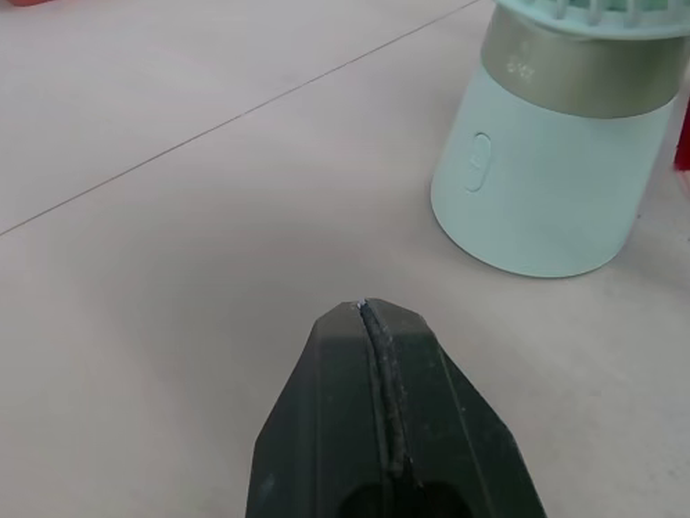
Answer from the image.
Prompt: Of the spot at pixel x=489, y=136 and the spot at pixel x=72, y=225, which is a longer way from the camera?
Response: the spot at pixel x=72, y=225

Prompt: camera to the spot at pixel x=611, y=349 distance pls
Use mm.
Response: 176 mm

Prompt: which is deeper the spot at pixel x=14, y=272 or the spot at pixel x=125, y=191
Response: the spot at pixel x=125, y=191

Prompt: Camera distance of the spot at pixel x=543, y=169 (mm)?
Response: 177 mm

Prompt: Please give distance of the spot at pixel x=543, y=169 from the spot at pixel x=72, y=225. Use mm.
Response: 182 mm

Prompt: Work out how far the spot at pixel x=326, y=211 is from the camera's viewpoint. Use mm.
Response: 227 mm

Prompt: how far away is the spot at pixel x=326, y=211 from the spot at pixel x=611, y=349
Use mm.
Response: 118 mm

